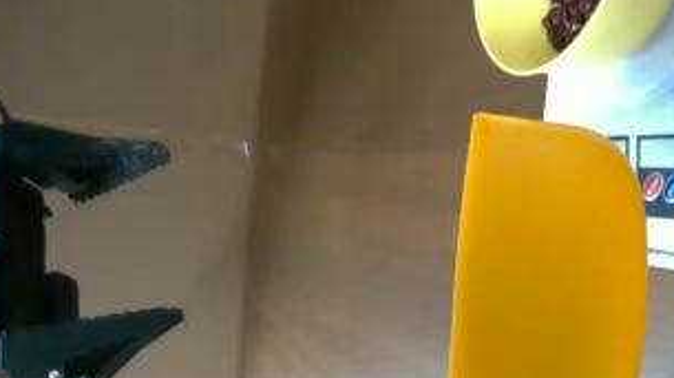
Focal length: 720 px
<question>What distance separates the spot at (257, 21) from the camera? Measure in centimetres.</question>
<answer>108.8 cm</answer>
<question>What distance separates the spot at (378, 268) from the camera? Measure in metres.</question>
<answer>0.657 m</answer>
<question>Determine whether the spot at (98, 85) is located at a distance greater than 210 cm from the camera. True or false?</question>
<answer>False</answer>
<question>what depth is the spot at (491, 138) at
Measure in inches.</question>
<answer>4.4 in</answer>
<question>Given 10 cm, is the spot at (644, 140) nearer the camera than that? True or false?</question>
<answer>False</answer>
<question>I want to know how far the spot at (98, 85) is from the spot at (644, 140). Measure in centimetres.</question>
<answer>84.4 cm</answer>
